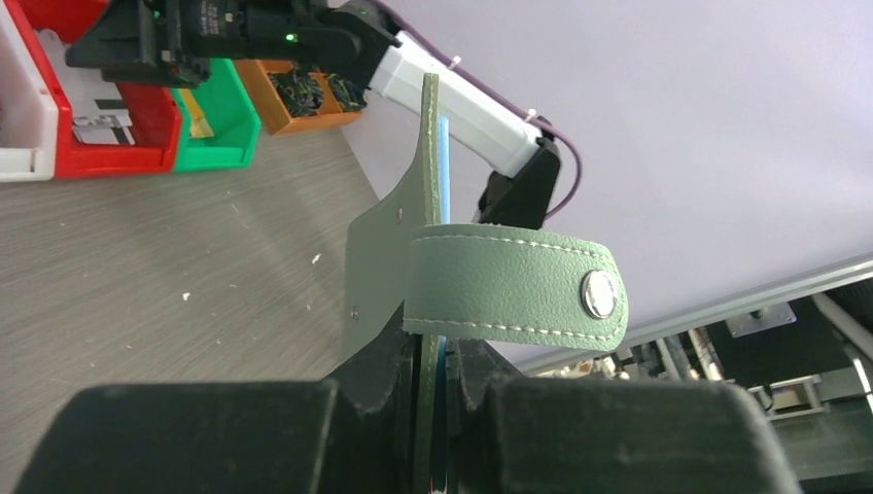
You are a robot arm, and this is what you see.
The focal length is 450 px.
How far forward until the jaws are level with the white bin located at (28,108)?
~248 mm

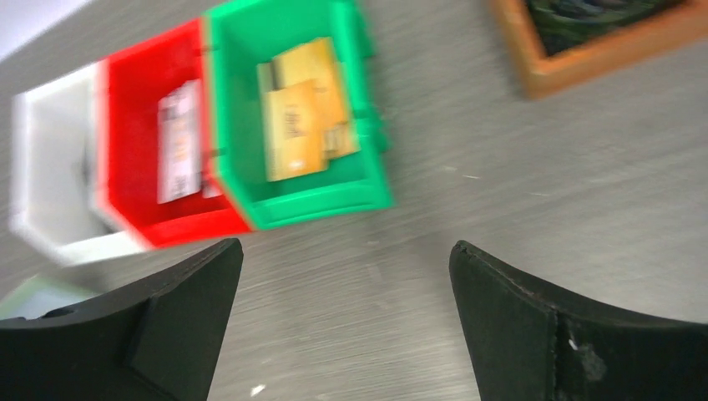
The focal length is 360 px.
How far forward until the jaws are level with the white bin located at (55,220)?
~145 mm

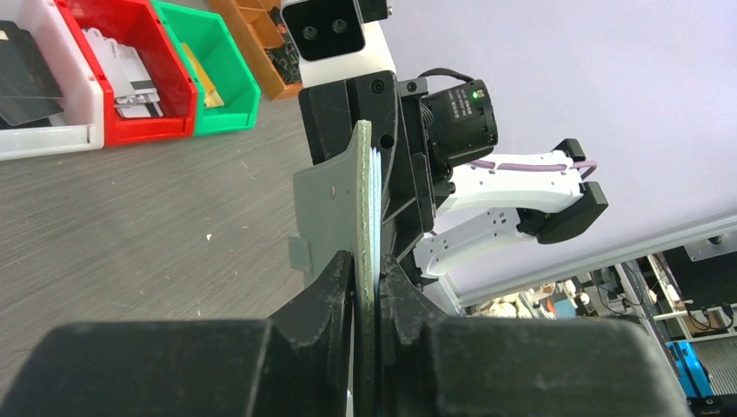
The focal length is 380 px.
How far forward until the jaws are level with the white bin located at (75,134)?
~236 mm

